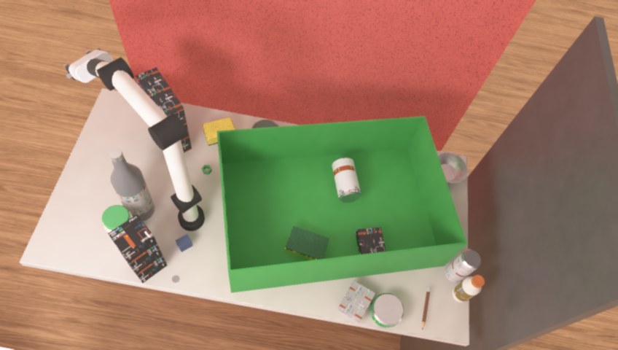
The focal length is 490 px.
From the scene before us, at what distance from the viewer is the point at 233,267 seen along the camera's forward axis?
4.311ft

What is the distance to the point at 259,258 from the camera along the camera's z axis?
1333mm

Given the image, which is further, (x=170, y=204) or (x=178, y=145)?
(x=170, y=204)

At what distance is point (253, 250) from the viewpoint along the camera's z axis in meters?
1.343

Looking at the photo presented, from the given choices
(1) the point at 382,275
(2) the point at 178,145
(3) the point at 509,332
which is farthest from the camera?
(1) the point at 382,275

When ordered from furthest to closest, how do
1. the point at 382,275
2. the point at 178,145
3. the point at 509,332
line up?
the point at 382,275, the point at 509,332, the point at 178,145

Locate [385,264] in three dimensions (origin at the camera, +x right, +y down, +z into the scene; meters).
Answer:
(0.199, 0.234, 1.274)

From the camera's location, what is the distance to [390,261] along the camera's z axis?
1.259 metres

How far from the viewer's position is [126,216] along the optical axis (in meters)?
1.221

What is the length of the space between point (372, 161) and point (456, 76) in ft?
1.290

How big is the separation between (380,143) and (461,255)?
430 mm

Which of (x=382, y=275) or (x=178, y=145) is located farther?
(x=382, y=275)

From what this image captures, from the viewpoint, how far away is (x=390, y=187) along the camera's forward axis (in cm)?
148.6

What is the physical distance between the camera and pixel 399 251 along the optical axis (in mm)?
1205

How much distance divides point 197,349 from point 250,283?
1.030m

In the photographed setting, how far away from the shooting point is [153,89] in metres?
1.322

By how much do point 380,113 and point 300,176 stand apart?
490 mm

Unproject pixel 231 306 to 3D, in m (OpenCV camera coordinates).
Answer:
(-0.349, 0.592, 2.190)

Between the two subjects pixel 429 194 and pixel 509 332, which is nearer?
pixel 509 332

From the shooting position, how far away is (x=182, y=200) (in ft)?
3.991

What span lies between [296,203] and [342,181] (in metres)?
0.148

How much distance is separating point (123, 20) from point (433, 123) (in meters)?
1.127

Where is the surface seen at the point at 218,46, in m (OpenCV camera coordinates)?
(-0.299, -0.428, 1.619)
